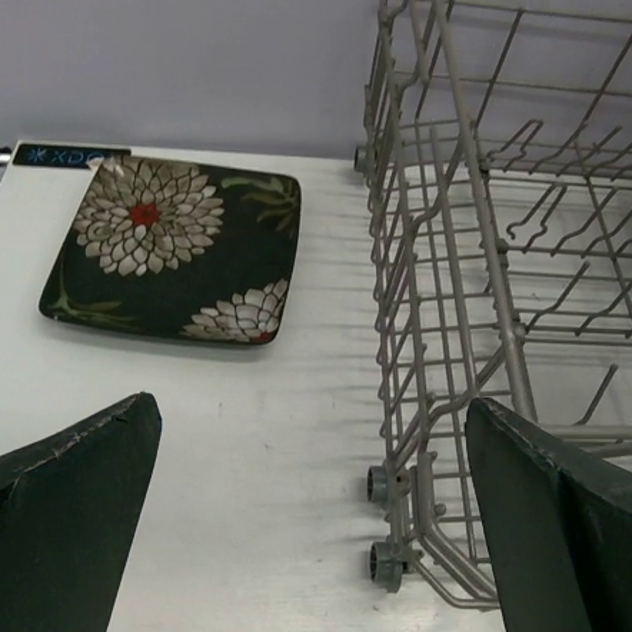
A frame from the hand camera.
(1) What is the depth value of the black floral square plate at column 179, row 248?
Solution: Its depth is about 49.7 centimeters.
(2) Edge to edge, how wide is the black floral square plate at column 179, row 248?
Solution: Approximately 19.4 centimeters.
